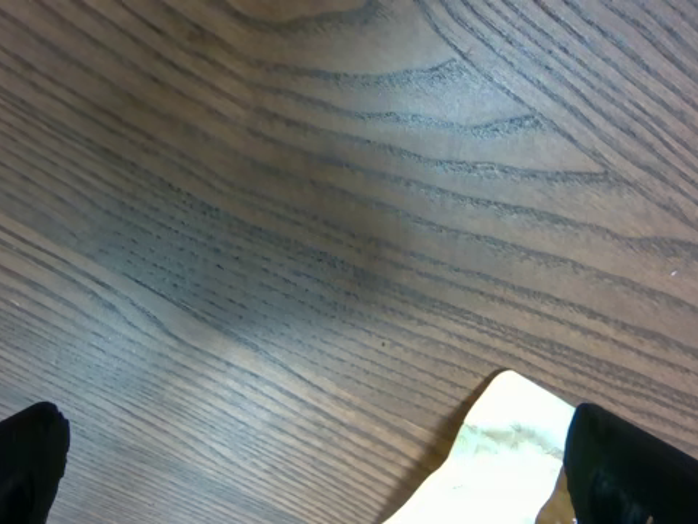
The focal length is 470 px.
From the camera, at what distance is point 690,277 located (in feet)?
0.61

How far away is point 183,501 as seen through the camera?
0.21 meters

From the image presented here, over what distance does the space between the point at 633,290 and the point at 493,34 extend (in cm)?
11.0

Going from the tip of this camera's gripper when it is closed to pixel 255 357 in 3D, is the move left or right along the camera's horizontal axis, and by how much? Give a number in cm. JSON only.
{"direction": "left", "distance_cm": 2.9}

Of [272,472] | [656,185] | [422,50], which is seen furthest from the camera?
[272,472]

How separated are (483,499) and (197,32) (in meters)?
0.23

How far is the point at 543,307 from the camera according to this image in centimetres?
18.7

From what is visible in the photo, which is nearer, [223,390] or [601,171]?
[601,171]

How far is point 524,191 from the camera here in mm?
170

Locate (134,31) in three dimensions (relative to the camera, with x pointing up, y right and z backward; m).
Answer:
(0.072, -0.067, -0.141)

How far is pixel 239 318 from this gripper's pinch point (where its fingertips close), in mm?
92

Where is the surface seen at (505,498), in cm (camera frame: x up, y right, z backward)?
(-11.0, 7.2, -22.5)

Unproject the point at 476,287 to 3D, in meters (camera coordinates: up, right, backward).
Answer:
(-0.010, 0.047, -0.182)

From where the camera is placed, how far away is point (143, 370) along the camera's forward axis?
0.606ft

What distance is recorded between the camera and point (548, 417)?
20.7 cm

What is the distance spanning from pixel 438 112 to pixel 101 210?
12.1cm

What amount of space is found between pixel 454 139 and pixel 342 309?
0.07m

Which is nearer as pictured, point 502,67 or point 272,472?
point 502,67

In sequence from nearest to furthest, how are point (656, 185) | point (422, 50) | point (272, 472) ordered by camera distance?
1. point (422, 50)
2. point (656, 185)
3. point (272, 472)

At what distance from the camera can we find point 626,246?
180mm

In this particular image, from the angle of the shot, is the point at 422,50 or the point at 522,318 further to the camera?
the point at 522,318

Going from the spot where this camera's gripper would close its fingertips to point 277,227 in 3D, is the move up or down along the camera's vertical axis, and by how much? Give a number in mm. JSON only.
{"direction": "up", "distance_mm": 46}

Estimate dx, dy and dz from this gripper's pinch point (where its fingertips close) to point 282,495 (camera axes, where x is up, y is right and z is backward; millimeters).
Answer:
(-74, -22, -120)

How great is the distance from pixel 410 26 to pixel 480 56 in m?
0.02

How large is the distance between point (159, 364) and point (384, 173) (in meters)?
0.12

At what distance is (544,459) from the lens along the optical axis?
21.7 cm

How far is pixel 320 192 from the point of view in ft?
0.54
